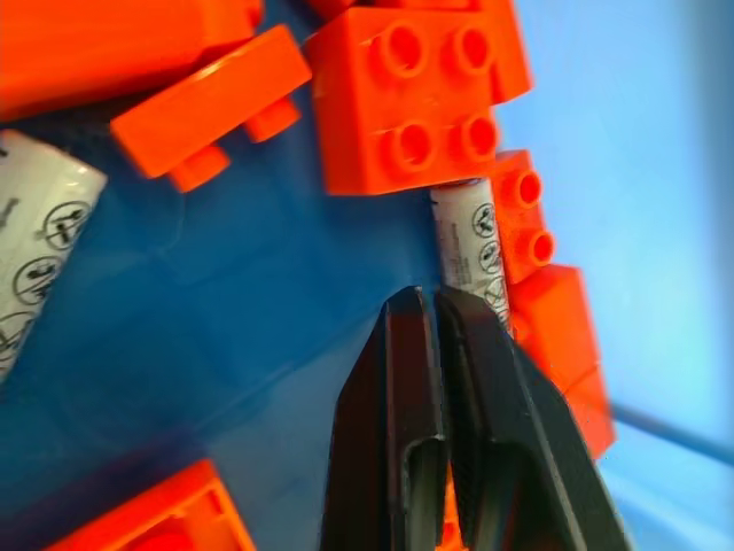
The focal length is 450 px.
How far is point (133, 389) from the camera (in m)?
0.083
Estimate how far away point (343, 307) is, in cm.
10.5
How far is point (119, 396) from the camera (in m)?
0.081
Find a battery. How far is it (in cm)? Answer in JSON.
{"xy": [470, 248], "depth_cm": 10.6}
